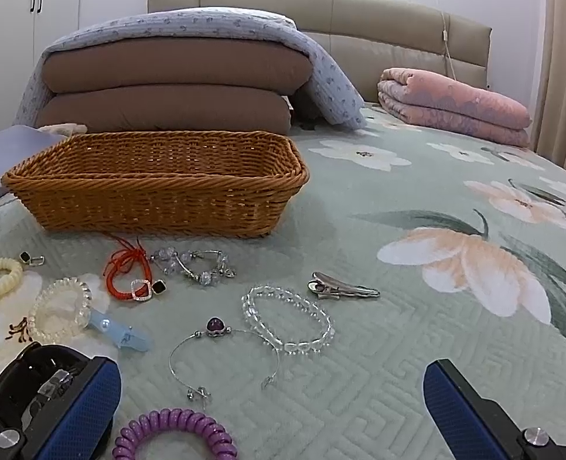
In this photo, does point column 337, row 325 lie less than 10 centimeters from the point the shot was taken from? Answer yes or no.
No
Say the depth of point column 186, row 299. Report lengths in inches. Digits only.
9.4
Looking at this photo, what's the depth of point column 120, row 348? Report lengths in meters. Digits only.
0.190
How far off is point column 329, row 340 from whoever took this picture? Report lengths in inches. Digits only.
8.3
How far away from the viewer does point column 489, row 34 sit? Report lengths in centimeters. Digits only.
161.7
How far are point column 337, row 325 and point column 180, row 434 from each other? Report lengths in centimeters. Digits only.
12.1
